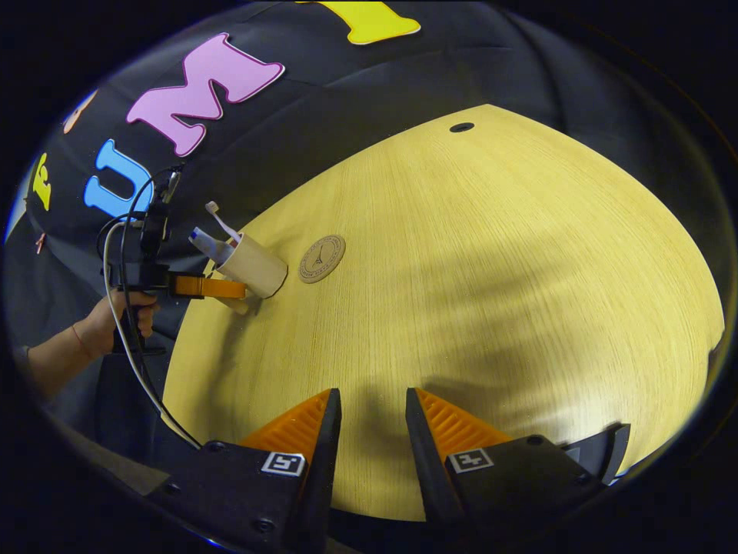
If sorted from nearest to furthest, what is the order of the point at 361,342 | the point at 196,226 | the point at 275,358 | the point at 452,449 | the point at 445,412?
the point at 452,449 < the point at 445,412 < the point at 361,342 < the point at 275,358 < the point at 196,226

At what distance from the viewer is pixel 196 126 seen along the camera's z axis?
362 mm

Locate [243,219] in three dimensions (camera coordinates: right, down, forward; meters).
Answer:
(-0.407, -0.215, 0.711)

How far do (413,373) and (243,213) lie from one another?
732mm

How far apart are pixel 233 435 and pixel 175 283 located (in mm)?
265

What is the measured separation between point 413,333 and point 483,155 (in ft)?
0.992

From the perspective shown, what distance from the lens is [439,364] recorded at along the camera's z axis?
18.0 centimetres

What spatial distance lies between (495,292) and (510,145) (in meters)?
0.273

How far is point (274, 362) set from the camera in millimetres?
292

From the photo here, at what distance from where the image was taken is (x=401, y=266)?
0.877 ft

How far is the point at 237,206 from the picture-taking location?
0.652m

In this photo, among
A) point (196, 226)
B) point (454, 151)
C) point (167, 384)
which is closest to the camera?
point (454, 151)

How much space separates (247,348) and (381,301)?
246mm

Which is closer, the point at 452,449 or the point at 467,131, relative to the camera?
the point at 452,449

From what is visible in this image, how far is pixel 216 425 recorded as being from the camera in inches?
11.08

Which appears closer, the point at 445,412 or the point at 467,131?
the point at 445,412

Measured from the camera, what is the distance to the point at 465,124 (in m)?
0.373

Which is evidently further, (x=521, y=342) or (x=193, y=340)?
(x=193, y=340)

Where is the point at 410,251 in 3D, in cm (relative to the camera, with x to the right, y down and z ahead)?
(4.7, -3.3, 27.2)

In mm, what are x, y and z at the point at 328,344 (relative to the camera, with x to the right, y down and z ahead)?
(-44, 84, 260)

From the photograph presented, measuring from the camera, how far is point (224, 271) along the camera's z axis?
33.2 cm

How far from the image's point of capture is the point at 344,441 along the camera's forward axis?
177 millimetres

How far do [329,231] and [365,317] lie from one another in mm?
207
